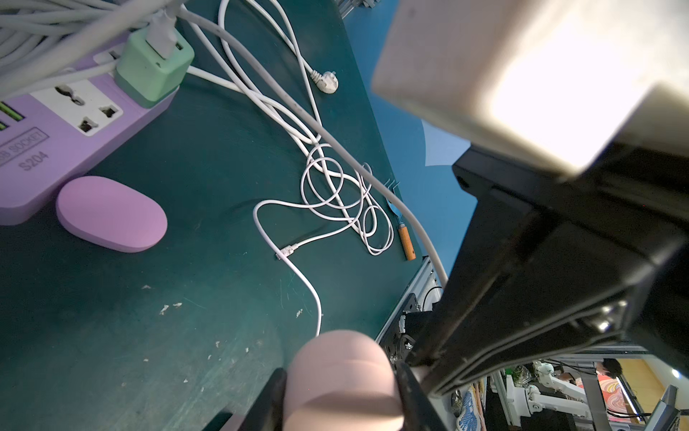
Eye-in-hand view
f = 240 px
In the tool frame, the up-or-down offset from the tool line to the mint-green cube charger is 104 millimeters up.
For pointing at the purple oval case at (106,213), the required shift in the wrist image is up.
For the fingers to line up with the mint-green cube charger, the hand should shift 133 millimeters left.
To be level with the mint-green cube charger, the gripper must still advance 135 millimeters.
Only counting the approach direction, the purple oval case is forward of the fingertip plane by 88 millimeters.
